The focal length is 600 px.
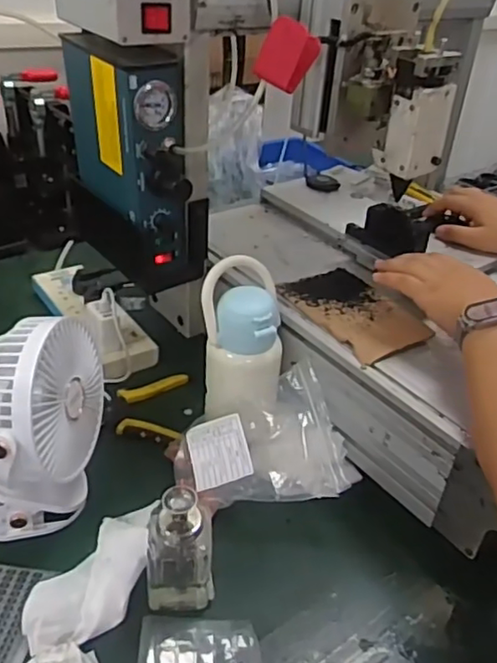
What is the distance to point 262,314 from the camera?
0.617 meters

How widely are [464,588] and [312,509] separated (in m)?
0.166

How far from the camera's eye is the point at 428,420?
21.37 inches

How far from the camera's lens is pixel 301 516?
62.8cm

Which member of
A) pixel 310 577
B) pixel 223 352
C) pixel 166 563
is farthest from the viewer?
pixel 223 352

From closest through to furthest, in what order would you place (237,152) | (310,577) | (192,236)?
(310,577), (192,236), (237,152)

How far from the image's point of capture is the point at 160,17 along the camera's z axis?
569 millimetres

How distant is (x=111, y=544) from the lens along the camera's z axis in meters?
0.574

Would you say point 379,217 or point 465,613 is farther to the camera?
point 379,217

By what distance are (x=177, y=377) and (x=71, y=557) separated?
0.907 feet

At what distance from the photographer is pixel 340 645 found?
1.682ft

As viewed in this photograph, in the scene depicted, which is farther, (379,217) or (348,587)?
(379,217)

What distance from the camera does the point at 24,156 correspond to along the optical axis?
108.2cm

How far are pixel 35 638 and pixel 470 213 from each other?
65.5cm

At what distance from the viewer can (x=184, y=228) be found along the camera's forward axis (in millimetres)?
712

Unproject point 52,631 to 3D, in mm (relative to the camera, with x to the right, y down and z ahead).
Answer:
(-159, 244, 492)

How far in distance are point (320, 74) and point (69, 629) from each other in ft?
1.961

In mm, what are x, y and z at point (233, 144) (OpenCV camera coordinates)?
(-26, -343, 1114)

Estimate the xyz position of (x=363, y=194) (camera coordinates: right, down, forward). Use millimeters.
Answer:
(183, -217, 953)

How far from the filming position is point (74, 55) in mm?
660

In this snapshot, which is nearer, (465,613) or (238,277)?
(465,613)

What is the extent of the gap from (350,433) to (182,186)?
1.028 ft

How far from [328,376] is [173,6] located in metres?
0.389
